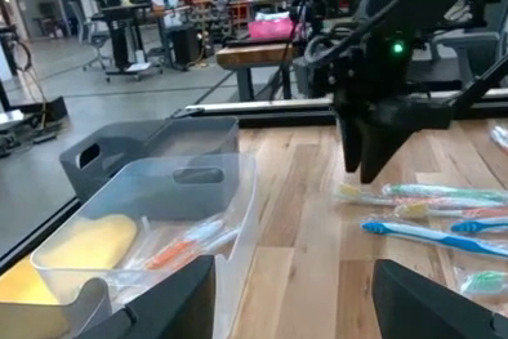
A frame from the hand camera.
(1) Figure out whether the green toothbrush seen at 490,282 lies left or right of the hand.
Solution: right
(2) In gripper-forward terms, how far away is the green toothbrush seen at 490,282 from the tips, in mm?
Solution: approximately 186 millimetres
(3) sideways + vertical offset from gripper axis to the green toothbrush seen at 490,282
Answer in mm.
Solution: 167 millimetres to the right, then 105 millimetres down
